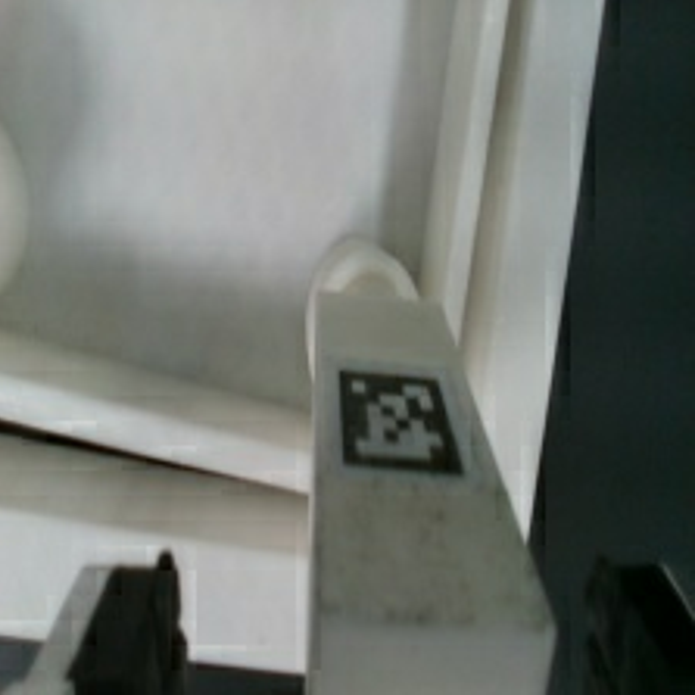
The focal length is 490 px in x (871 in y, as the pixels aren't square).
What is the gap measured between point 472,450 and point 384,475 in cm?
1.6

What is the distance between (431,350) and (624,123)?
111 mm

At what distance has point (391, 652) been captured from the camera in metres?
0.063

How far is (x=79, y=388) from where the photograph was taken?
12.7cm

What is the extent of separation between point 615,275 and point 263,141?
0.411ft

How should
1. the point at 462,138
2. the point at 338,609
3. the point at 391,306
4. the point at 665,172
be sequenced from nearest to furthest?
the point at 338,609, the point at 391,306, the point at 462,138, the point at 665,172

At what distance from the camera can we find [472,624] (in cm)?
6.3

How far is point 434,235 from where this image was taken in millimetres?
154

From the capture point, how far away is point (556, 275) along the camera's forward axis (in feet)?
0.467

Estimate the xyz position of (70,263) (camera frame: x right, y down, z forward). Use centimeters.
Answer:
(-8.1, -1.4, 14.5)

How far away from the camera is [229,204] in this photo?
14.9cm

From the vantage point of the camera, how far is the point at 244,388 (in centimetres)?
15.7

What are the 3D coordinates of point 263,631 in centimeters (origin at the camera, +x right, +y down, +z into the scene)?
(-2.4, 4.5, 13.9)

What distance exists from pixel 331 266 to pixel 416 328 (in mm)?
48

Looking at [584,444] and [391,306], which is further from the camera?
[584,444]

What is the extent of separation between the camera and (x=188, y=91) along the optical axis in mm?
144

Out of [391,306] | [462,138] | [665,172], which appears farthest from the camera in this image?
[665,172]

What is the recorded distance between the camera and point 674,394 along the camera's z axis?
0.184 metres

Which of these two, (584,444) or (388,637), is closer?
(388,637)

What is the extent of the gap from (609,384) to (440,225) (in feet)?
0.258

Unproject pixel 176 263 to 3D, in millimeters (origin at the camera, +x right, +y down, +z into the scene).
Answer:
(-52, -14, 149)

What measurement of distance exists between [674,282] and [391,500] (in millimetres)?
156

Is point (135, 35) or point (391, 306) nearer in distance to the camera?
point (391, 306)
